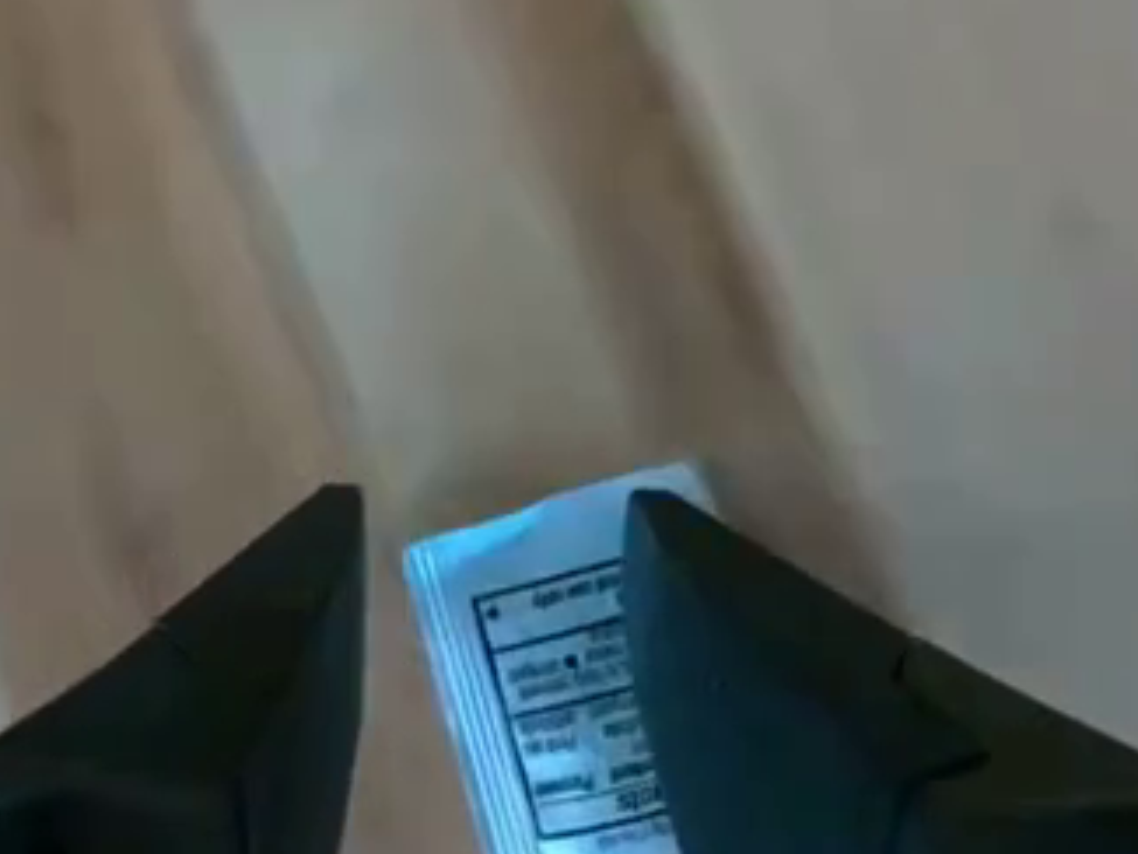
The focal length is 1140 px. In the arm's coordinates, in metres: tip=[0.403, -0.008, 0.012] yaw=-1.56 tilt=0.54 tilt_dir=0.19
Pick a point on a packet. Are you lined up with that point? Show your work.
Packet: pixel (551, 715)
Spot straight below the gripper: (515, 556)
Gap right in the image: about 0.003 m
Gap up in the image: about -0.014 m
Image right, in the arm's axes = (cos(yaw), sin(yaw)) = (cos(-1.56), sin(-1.56)) = (0.011, -1.000)
Image up, in the arm's axes = (-sin(yaw), cos(yaw)) = (1.000, 0.011)
Move = gap right * image right + gap up * image up = 0.003 * (0.011, -1.000) + (-0.014) * (1.000, 0.011) = (-0.014, -0.003) m
Goal = tip + move = (0.403, -0.008) + (-0.014, -0.003) = (0.389, -0.011) m
Distance to move = sqrt((-0.014)^2 + (-0.003)^2) = 0.014 m
Lined up (within 0.02 m)? 0.014 < 0.02, so yes
